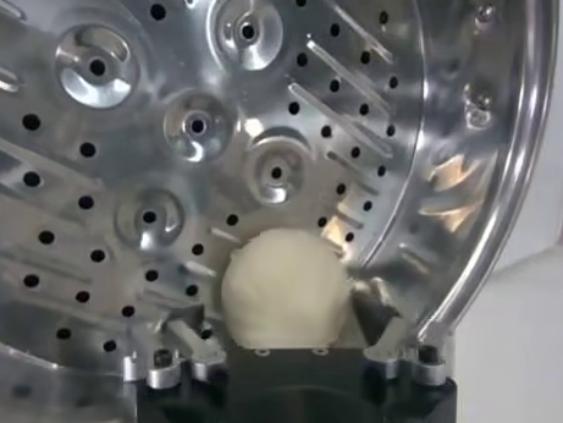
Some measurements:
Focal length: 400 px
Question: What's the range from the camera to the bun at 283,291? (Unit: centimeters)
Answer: Roughly 23.1 cm from the viewpoint.

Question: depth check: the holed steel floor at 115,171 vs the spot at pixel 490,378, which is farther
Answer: Probably the spot at pixel 490,378.

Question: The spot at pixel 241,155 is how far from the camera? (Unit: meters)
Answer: I'd say 0.214 m.

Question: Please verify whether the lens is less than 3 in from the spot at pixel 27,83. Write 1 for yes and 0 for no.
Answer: 0

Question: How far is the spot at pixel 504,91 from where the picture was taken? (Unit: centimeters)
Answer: The depth is 20.3 cm.

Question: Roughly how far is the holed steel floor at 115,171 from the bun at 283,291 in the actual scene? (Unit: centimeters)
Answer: 11.2 cm or so.

